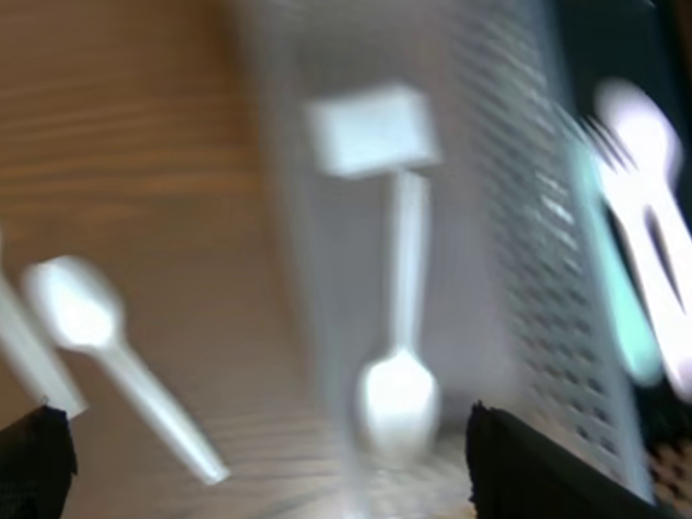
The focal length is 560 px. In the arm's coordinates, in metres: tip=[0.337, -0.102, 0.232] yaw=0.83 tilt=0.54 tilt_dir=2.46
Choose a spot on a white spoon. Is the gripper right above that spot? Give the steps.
White spoon: pixel (73, 299)
Where the gripper would land: (274, 328)
Offset right in the image ≈ -0.123 m
Offset up in the image ≈ 0.016 m
Image right, in the arm's axes = (cos(yaw), sin(yaw)) = (cos(0.83), sin(0.83)) = (0.675, 0.738)
Image up, in the arm's axes = (-sin(yaw), cos(yaw)) = (-0.738, 0.675)
Move = offset right × image right + offset up × image up = -0.123 × (0.675, 0.738) + 0.016 × (-0.738, 0.675) = (-0.095, -0.080) m
New position = tip + move = (0.337, -0.102) + (-0.095, -0.080) = (0.242, -0.182) m
Distance to move = √((-0.095)² + (-0.080)²) = 0.124 m
Lined up (within 0.02 m)? 0.124 ≥ 0.02, so no
